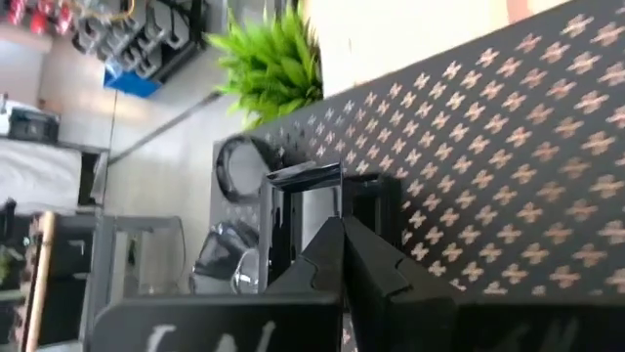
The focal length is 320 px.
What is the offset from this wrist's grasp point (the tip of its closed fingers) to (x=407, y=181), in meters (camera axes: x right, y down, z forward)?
(0.038, -0.018, 0.056)

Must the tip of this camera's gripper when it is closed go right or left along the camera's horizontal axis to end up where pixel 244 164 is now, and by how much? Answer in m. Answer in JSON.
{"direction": "left", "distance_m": 0.064}

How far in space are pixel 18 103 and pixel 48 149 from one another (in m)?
0.959

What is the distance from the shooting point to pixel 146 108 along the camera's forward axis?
339.5cm

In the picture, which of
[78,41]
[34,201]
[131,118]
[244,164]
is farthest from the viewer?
[131,118]

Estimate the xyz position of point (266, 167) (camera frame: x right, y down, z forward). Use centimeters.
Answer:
(-3.4, -0.8, 22.0)

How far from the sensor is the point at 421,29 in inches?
12.51

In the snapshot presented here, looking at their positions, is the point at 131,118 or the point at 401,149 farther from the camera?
the point at 131,118

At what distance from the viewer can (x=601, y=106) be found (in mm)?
118

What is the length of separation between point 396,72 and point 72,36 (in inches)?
130.79

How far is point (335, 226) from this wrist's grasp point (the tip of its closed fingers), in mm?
15

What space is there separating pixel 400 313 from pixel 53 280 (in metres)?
2.534

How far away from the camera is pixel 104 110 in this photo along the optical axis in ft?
12.375

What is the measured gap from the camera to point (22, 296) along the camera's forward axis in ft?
6.138

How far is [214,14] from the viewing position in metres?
2.639

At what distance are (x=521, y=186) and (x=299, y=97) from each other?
0.213m

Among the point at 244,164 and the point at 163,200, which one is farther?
the point at 163,200

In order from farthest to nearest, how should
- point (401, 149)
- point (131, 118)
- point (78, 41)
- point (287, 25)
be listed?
point (131, 118)
point (78, 41)
point (287, 25)
point (401, 149)

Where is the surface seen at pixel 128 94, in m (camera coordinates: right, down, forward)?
(-2.203, -1.003, 3.706)

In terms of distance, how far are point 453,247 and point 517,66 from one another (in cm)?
8.7

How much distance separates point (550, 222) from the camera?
125 millimetres

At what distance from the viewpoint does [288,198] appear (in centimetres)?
14.5

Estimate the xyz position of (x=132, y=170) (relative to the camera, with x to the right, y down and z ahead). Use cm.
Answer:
(-193.2, -9.2, 332.5)

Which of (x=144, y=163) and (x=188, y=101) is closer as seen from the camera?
(x=188, y=101)

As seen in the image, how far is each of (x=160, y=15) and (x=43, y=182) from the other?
80.34 inches

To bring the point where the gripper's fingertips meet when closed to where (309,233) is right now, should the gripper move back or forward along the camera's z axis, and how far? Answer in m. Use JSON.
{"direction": "forward", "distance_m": 0.033}

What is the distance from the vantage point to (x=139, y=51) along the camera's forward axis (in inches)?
108.62
